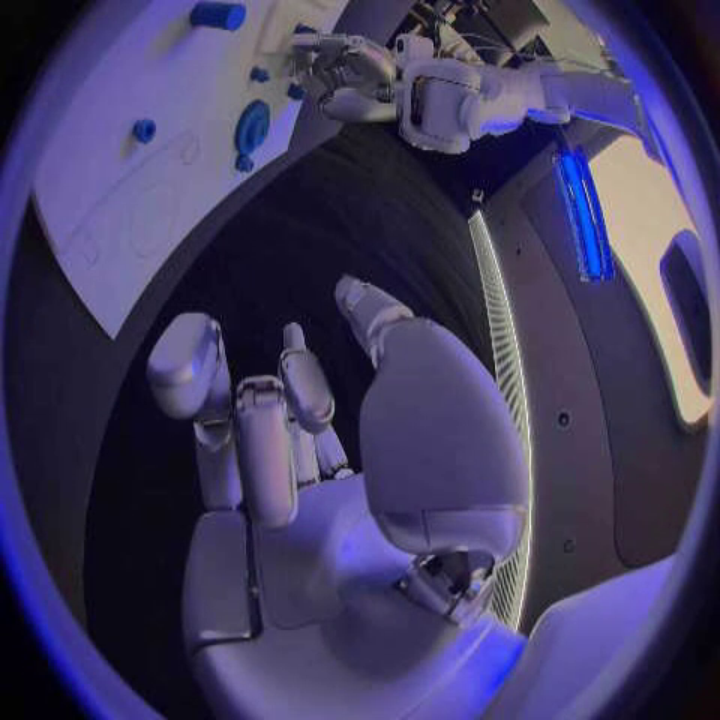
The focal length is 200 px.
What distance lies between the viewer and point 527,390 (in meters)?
1.044

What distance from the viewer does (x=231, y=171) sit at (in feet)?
0.646

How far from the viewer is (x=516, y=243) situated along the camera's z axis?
152.8 centimetres
